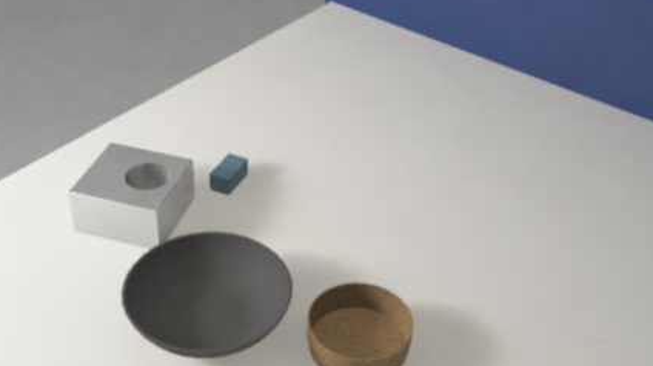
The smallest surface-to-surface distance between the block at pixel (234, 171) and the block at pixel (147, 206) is 2.1 centimeters.
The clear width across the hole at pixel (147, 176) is 4.6 centimeters.
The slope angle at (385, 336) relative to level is 0 degrees.
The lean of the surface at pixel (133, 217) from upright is 0 degrees.
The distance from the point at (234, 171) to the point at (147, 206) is 13.0 centimeters.
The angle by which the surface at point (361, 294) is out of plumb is 2 degrees.
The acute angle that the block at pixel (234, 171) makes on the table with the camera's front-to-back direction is 22 degrees.
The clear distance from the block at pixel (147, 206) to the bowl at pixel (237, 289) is 3.0 centimeters.
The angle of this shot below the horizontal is 38 degrees.
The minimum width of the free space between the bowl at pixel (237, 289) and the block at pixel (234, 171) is 10.6 centimeters.
